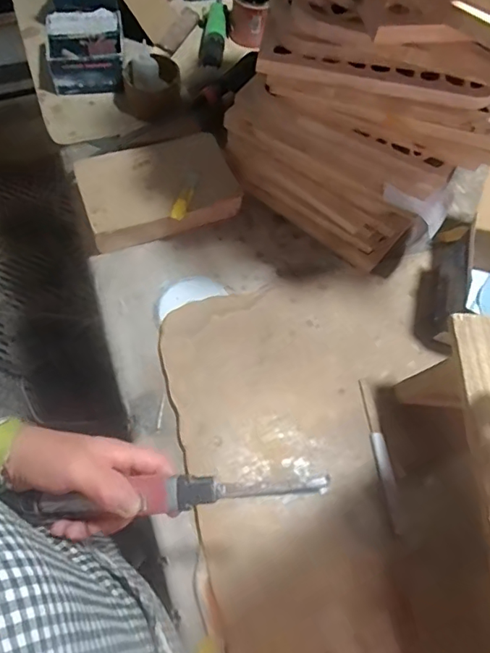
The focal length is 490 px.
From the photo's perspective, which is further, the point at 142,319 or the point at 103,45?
the point at 103,45

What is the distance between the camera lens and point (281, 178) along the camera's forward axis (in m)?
0.777

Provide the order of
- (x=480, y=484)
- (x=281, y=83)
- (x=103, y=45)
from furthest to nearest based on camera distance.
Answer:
(x=103, y=45)
(x=281, y=83)
(x=480, y=484)

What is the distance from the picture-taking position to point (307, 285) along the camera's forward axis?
0.751 metres

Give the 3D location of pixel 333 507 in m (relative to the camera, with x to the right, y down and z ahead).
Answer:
(0.106, 0.218, 0.623)

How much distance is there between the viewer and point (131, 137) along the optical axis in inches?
29.75

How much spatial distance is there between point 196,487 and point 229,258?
15.78 inches

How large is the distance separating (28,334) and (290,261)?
853mm

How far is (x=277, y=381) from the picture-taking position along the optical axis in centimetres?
67.6

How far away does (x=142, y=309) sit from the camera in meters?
0.677

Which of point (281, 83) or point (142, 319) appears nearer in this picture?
point (281, 83)

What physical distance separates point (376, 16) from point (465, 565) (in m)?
0.598

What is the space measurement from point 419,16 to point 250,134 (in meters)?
0.306

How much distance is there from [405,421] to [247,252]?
1.414 ft

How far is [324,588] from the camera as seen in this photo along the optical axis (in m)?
0.583

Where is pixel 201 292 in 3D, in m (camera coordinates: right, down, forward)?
(-0.063, -0.050, 0.707)

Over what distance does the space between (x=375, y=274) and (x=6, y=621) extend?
0.673 meters

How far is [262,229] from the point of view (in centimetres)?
75.9

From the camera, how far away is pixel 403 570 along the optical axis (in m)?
0.589

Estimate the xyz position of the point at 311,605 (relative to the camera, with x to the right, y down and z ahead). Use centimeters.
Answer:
(7.2, 30.7, 57.5)

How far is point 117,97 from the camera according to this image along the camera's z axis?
841 mm

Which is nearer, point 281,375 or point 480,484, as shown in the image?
point 480,484

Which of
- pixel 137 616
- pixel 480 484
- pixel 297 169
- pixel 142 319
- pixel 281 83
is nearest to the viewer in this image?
pixel 137 616
